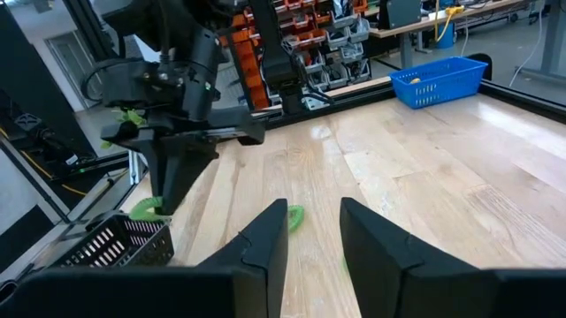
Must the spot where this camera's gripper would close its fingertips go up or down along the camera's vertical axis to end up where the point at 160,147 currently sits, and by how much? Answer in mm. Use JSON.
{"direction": "up", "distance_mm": 31}

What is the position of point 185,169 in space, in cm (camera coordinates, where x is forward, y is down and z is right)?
(28.8, 0.9, -10.0)

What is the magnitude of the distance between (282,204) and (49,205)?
293.2 cm

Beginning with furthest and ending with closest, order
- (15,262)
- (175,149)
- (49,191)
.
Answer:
(49,191) > (15,262) > (175,149)

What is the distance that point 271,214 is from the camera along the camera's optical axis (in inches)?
3.49

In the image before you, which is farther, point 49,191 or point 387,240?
point 49,191

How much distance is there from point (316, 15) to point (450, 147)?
6.434 feet

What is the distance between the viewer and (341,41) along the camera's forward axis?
206.8cm

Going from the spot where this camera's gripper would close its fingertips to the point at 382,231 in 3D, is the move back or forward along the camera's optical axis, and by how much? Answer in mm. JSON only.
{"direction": "back", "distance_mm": 35}

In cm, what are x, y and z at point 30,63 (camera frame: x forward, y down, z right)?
(238.9, -82.1, -213.9)

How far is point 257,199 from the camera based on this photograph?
17.08 inches

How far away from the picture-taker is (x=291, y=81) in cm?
63.9

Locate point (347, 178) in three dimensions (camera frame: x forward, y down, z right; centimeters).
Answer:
(41.7, 2.7, 9.1)

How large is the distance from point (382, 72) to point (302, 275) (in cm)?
342.7

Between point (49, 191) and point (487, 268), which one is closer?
point (487, 268)

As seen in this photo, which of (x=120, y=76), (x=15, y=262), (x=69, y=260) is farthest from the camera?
(x=15, y=262)

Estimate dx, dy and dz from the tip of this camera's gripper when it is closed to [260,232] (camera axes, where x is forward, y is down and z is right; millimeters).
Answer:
(-34, 0, -17)

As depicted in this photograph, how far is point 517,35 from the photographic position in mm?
3576

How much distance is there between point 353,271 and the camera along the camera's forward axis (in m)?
0.089

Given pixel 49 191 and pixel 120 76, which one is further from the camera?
pixel 49 191

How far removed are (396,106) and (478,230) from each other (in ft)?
1.250

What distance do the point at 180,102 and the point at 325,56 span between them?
2.105 m

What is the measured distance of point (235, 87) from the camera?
110.55 inches

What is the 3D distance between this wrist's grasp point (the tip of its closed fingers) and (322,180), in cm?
32.6

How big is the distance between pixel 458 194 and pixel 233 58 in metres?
2.545

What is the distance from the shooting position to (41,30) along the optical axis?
11.776ft

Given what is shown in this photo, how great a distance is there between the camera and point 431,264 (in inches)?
2.29
